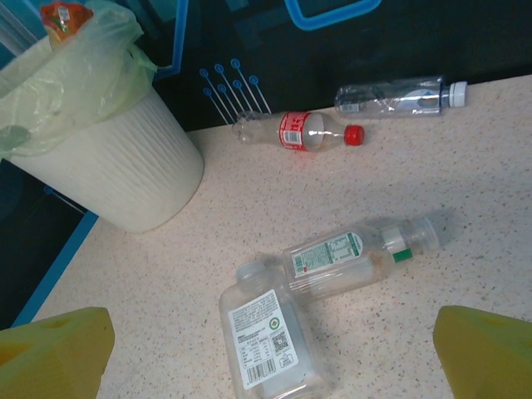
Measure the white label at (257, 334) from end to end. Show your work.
True span ≈ 8.0 cm
Edges: (247, 303), (272, 376)
Apparent span = √((272 − 247)² + (376 − 303)²) = 77 px
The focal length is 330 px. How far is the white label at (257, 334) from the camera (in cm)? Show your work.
Depth = focal length × true span / apparent span = 330 × 8.0 / 77 = 34.3 cm
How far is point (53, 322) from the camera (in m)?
0.080
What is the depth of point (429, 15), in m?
0.429
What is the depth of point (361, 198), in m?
0.442
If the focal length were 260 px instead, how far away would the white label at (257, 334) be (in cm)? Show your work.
Depth = focal length × true span / apparent span = 260 × 8.0 / 77 = 27.0 cm
